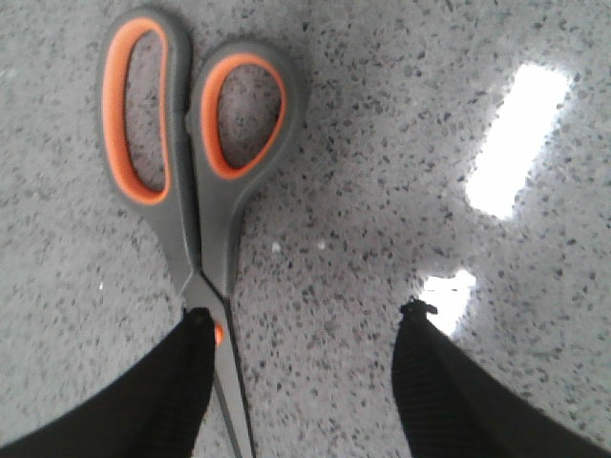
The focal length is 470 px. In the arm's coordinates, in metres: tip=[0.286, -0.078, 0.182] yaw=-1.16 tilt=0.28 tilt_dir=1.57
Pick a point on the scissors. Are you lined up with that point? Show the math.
Scissors: pixel (196, 182)
Where the gripper would land: (343, 264)
Gap right in the image: about -0.055 m
Gap up in the image: about 0.027 m
Image right, in the arm's axes = (cos(yaw), sin(yaw)) = (cos(-1.16), sin(-1.16)) = (0.399, -0.917)
Image up, in the arm's axes = (-sin(yaw), cos(yaw)) = (0.917, 0.399)
Move = gap right * image right + gap up * image up = -0.055 * (0.399, -0.917) + 0.027 * (0.917, 0.399) = (0.003, 0.061) m
New position = tip + move = (0.286, -0.078) + (0.003, 0.061) = (0.289, -0.017) m
Distance to move = sqrt(0.003^2 + 0.061^2) = 0.061 m
Lined up (within 0.02 m)? 0.061 >= 0.02, so no
